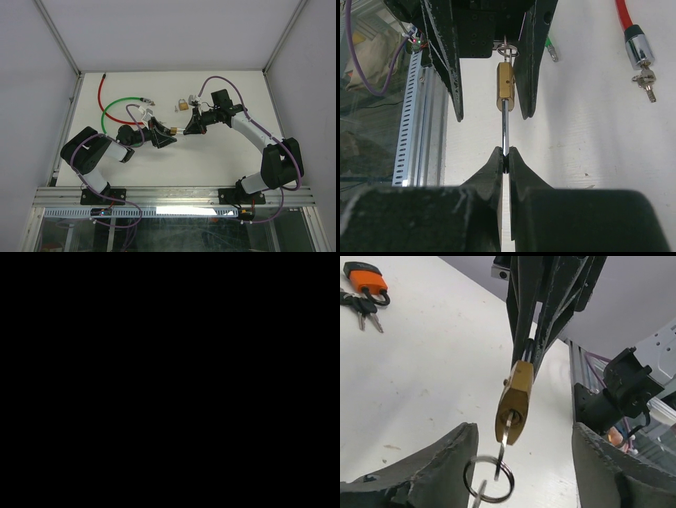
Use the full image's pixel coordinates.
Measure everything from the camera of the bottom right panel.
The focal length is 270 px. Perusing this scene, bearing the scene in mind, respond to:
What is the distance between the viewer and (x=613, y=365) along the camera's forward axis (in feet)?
1.434

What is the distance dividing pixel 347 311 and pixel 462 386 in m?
0.172

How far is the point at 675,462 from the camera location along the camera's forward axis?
0.596m

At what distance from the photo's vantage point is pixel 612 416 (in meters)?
0.454

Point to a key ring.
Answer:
(488, 479)

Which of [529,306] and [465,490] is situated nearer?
[465,490]

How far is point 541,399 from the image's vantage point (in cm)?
46.1

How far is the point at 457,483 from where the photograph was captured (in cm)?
10.1

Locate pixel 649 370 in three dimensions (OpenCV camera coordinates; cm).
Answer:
(20.7, -1.7, 38.8)

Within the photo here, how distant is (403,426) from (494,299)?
0.436 metres

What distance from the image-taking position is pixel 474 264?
0.667 metres

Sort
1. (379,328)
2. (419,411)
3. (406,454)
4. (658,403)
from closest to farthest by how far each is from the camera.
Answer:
1. (406,454)
2. (419,411)
3. (379,328)
4. (658,403)

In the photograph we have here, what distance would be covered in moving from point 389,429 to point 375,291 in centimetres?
22.9

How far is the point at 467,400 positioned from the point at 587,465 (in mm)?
277

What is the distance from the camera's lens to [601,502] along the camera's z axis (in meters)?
0.080

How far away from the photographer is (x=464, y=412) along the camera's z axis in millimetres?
346

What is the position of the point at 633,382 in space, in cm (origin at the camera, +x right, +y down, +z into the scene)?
(19.0, 0.1, 39.9)

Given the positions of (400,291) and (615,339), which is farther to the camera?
(615,339)
